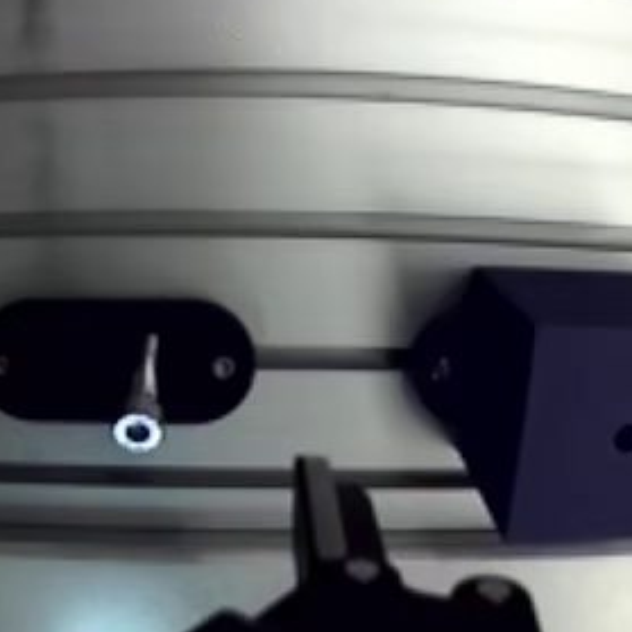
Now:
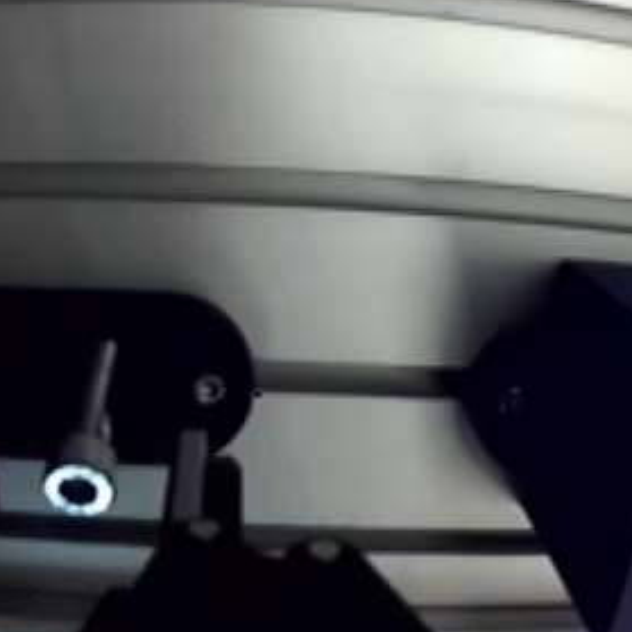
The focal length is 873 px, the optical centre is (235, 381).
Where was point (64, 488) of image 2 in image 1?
[128, 431]
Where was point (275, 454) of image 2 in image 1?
[272, 414]
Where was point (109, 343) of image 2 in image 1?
[153, 335]
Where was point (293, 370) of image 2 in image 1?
[283, 352]
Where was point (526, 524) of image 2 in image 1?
[460, 463]
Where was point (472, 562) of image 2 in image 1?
[423, 495]
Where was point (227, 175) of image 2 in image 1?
[231, 216]
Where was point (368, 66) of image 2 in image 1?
[327, 137]
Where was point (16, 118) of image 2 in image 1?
[82, 180]
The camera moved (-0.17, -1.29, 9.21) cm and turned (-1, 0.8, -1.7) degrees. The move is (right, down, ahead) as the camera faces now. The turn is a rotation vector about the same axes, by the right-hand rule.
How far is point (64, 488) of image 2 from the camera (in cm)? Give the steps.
Match in image 1: (128, 431)
Lens distortion: small
With the camera's turn undone = (128, 431) rotated by (1, -0.8, 1.7) degrees = (114, 412)
Shift in y = 412 − 488 = -76 px
Pixels from centre = 412 − 381 = 31 px
Depth = (focal length × move down − pixels from centre × move ahead) ÷ shift = (873 × (-1.29) − 31 × 9.21) ÷ (-76) = (-1126.17 − 285.51) ÷ (-76) = -1411.68 ÷ (-76) = 18.6 cm
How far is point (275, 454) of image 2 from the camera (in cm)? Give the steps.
Match in image 1: (272, 414)
Lens distortion: small
With the camera's turn undone = (272, 414) rotated by (1, -0.8, 1.7) degrees = (259, 400)
Shift in y = 400 − 454 = -54 px
Pixels from centre = 400 − 381 = 19 px
Depth = (focal length × move down − pixels from centre × move ahead) ÷ shift = (873 × (-1.29) − 19 × 9.21) ÷ (-54) = (-1126.17 − 174.99) ÷ (-54) = -1301.16 ÷ (-54) = 24.1 cm
